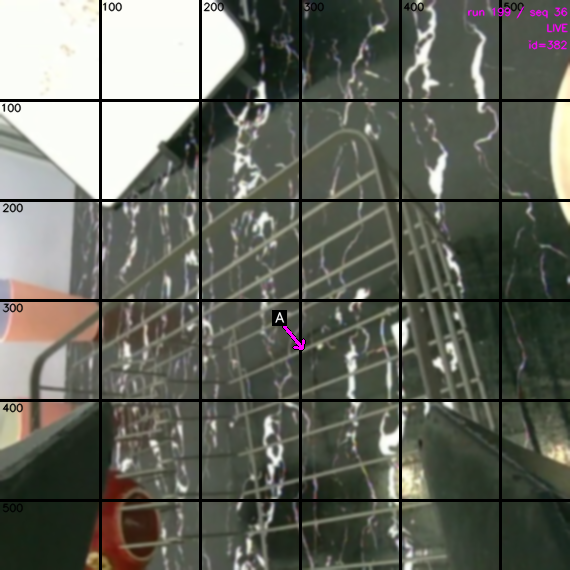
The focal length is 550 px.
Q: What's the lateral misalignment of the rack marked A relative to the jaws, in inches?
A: right by 1.3 in
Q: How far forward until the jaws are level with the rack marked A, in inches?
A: about 8.1 in
